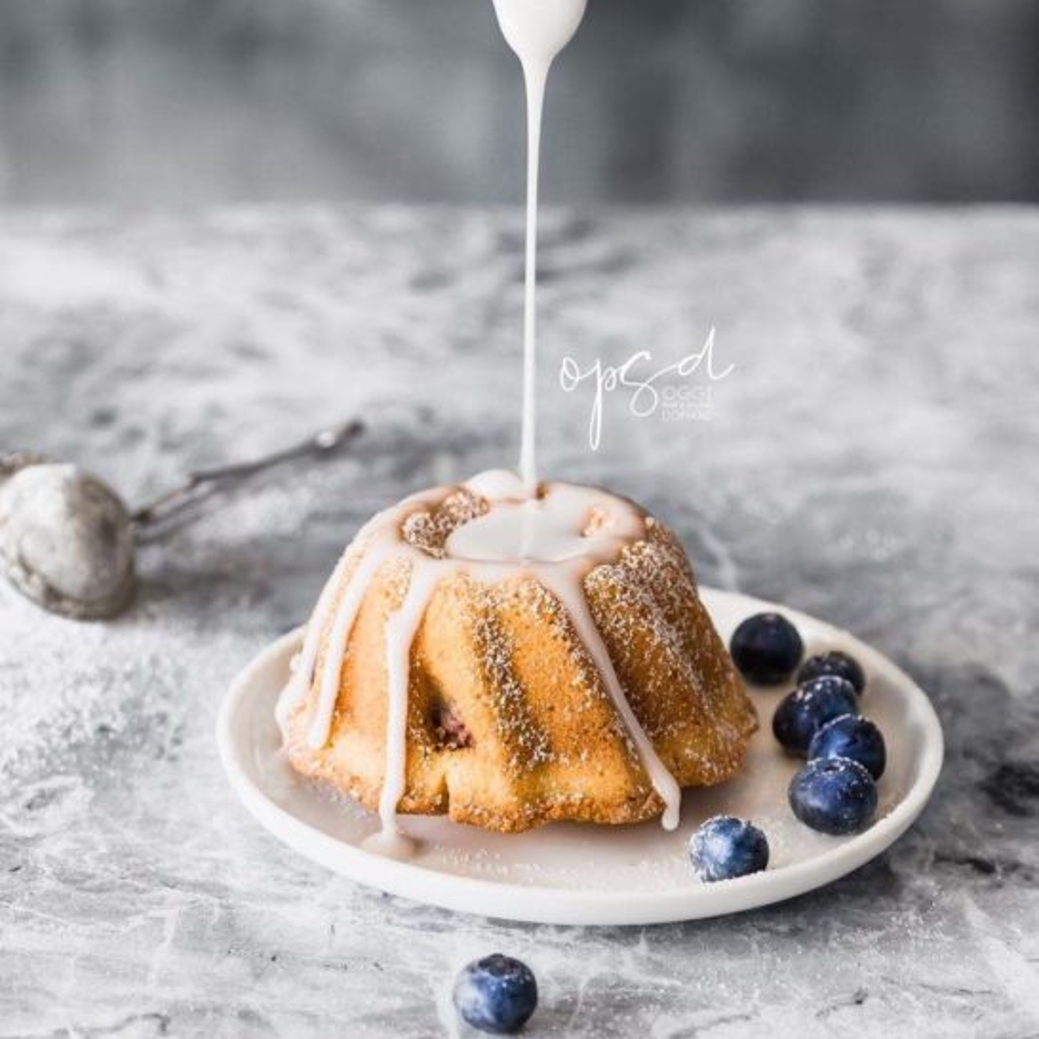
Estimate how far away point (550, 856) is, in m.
0.772
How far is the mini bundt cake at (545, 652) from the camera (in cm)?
78.1
